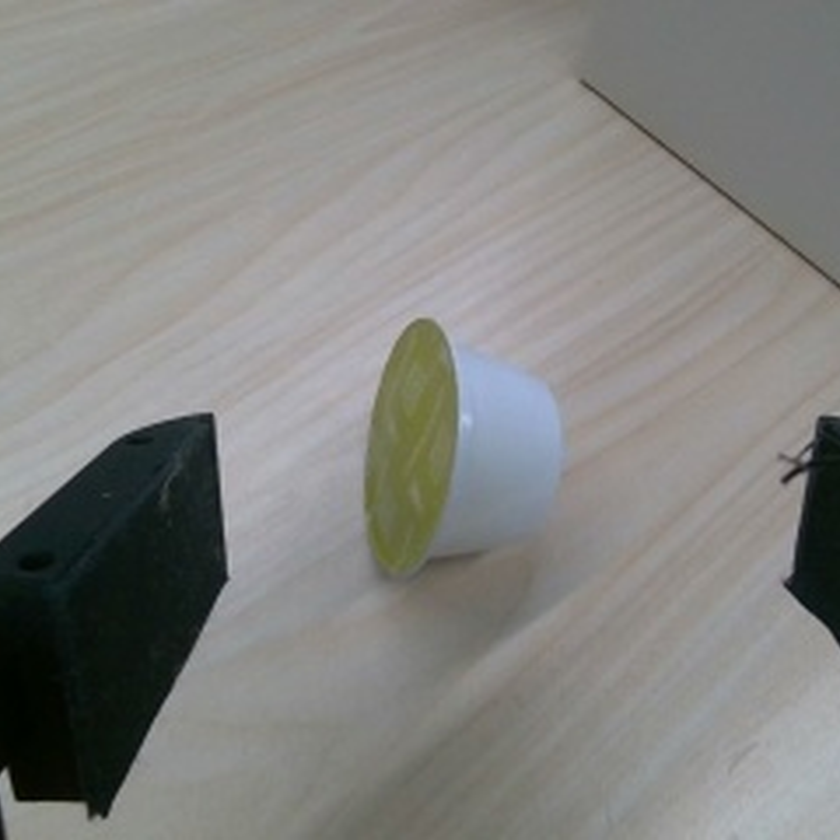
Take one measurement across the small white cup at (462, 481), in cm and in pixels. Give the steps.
Real span ~ 4.0 cm
Edges: (455, 554), (475, 352)
Apparent span = sqrt((475 - 455)**2 + (554 - 352)**2) = 203 px
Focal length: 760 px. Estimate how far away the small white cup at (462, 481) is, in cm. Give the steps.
Depth = focal length * real span / apparent span = 760 * 4.0 / 203 = 15.0 cm
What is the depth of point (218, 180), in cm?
23.3
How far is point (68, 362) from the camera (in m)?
0.196
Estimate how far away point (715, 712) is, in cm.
16.2
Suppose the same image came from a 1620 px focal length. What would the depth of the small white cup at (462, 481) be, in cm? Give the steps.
Depth = focal length * real span / apparent span = 1620 * 4.0 / 203 = 31.9 cm
